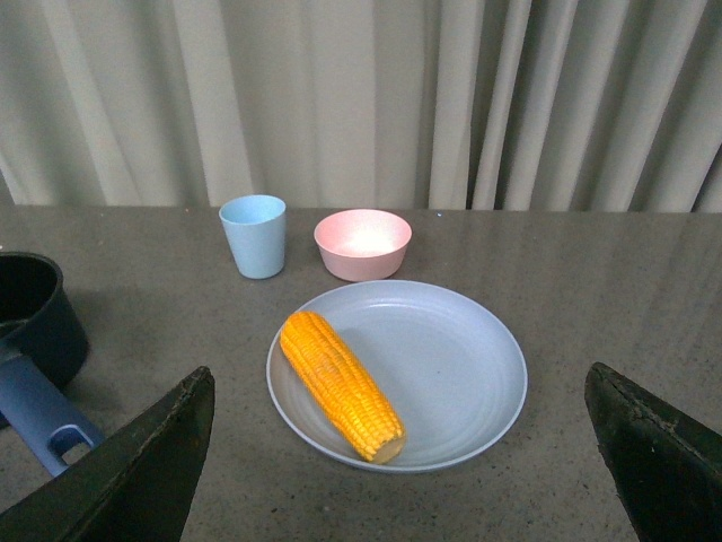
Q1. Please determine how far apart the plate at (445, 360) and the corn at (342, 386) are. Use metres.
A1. 0.126

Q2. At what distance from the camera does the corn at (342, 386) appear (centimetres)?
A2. 34.2

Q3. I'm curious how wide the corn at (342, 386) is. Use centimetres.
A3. 4.4

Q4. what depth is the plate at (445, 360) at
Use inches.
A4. 16.8

